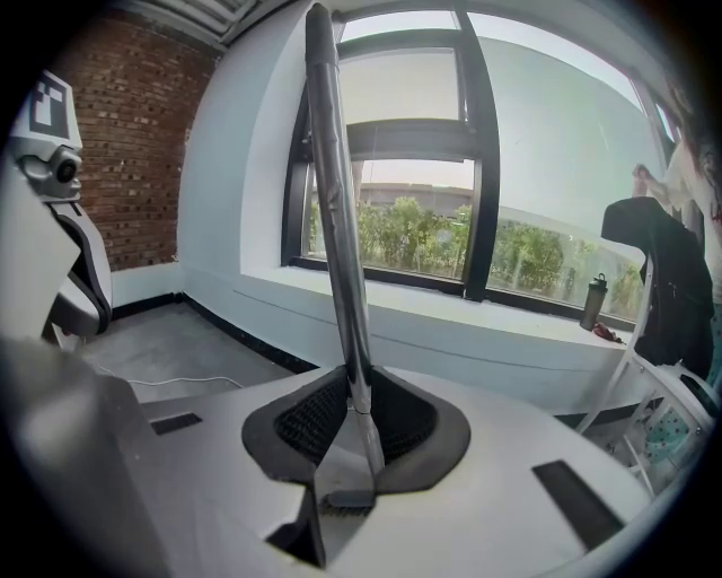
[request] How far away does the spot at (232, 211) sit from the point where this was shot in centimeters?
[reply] About 61 cm
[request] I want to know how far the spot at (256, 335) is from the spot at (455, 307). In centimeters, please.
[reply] About 80 cm
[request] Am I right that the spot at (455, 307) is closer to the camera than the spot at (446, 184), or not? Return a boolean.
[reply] True
